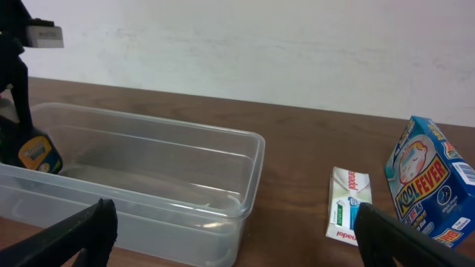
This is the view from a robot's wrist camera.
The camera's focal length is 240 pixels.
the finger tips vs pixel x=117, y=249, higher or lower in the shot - higher
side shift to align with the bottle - 23.9 cm to the left
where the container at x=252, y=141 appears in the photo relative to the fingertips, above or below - above
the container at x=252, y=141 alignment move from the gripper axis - 2.0 cm to the right and 5.9 cm down
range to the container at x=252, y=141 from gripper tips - 19.7 cm
